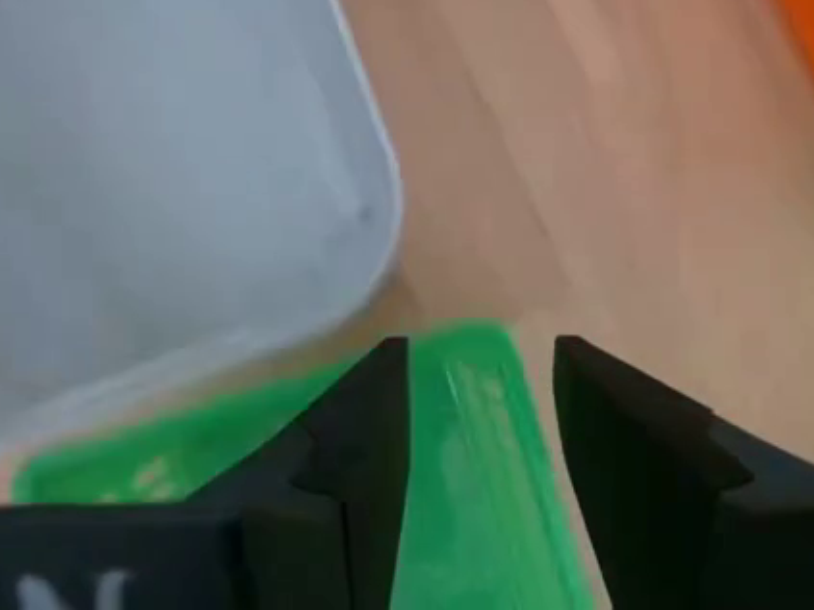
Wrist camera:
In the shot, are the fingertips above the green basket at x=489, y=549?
yes

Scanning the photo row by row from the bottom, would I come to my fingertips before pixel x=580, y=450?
no

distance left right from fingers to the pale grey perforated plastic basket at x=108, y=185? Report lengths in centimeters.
10.7 cm left

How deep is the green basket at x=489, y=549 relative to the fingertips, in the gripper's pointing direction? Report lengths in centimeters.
about 5.0 cm

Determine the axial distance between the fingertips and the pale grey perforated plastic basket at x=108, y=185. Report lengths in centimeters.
about 8.6 cm

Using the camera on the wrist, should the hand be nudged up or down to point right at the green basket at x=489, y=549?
down

